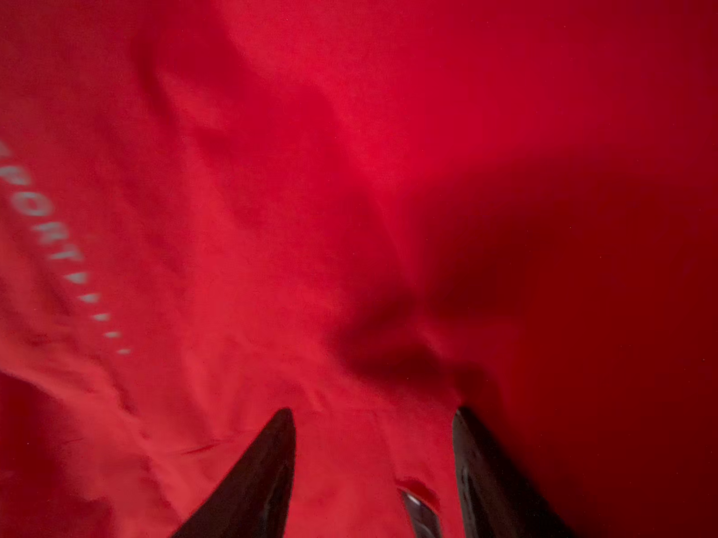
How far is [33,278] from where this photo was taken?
0.406ft

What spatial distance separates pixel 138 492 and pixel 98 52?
190 millimetres

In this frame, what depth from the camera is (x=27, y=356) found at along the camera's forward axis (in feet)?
0.452

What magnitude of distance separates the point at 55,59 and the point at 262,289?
0.082 meters

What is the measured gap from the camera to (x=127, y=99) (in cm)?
9.0

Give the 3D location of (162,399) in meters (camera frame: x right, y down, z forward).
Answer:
(-0.085, 0.053, 0.137)

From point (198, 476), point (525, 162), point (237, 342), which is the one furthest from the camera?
point (198, 476)

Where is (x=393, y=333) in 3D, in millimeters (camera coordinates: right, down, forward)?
(11, 19, 98)

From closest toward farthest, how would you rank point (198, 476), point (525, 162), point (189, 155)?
point (525, 162)
point (189, 155)
point (198, 476)

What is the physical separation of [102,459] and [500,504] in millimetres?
197

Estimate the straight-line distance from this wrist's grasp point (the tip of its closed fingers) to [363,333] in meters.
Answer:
0.029

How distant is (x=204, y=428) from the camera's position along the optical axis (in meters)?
0.137

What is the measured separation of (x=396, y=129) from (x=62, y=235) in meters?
0.125

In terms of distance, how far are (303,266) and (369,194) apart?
0.030m

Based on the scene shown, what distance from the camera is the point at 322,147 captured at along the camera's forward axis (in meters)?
0.082

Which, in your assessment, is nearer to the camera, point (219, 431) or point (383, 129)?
point (383, 129)

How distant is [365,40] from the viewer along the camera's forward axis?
6.5 centimetres

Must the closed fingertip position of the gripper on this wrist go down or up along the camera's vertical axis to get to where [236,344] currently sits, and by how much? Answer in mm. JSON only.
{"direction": "up", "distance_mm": 22}

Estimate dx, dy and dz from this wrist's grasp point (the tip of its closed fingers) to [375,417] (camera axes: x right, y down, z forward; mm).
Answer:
(0, 3, 15)

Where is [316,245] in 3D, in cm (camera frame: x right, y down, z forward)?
(-1.3, -0.7, 9.2)

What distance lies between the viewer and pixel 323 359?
0.108 meters

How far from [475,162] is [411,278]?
0.035 metres

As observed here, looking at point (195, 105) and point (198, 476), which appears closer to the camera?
point (195, 105)

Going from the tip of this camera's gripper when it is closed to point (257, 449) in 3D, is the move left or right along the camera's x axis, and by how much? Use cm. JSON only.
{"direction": "left", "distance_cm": 3.1}

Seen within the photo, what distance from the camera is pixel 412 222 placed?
83mm

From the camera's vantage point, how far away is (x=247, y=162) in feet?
0.290

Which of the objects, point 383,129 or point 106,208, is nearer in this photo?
point 383,129
